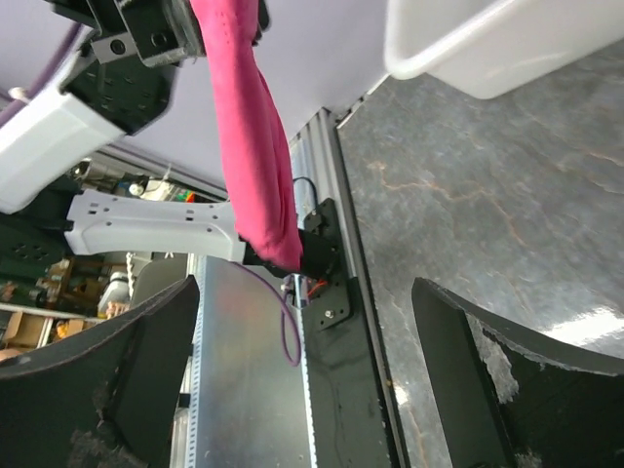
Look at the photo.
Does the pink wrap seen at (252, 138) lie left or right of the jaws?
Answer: Left
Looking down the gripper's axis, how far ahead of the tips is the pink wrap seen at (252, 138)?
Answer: 0.010 m
